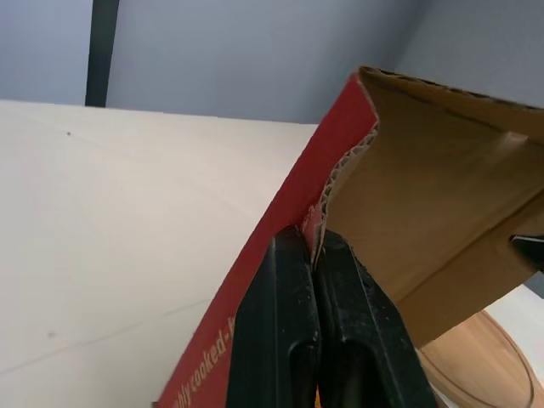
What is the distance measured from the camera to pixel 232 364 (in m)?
0.058

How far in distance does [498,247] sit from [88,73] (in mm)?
844

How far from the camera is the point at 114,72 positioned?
2.619ft

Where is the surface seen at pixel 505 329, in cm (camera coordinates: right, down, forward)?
(34.4, 18.5, 48.7)

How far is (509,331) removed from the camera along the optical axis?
48.4 cm

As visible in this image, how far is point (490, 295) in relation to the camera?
0.900 ft

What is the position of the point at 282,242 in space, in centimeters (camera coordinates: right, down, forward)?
(0.3, 0.9, 7.5)

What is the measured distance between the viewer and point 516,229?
245 millimetres

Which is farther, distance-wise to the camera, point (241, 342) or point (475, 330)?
point (475, 330)

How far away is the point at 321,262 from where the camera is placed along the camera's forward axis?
71 mm

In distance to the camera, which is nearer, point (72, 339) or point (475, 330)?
point (72, 339)

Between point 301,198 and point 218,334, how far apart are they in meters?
0.062

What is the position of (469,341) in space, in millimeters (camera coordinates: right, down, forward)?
(255, 178, 427)

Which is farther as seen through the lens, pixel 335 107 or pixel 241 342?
pixel 335 107

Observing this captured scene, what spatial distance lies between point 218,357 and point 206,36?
88.5cm

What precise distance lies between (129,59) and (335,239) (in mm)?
874

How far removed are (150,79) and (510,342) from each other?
89.7 centimetres

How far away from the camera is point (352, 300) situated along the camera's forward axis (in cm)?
6.3

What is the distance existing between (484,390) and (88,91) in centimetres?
91.3

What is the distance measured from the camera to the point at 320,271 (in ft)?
0.227

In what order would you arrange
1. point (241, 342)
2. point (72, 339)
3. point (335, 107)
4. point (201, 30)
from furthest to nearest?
point (201, 30) → point (72, 339) → point (335, 107) → point (241, 342)

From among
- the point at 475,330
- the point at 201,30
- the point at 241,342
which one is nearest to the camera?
the point at 241,342

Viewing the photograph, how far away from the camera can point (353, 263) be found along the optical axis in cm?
7.1
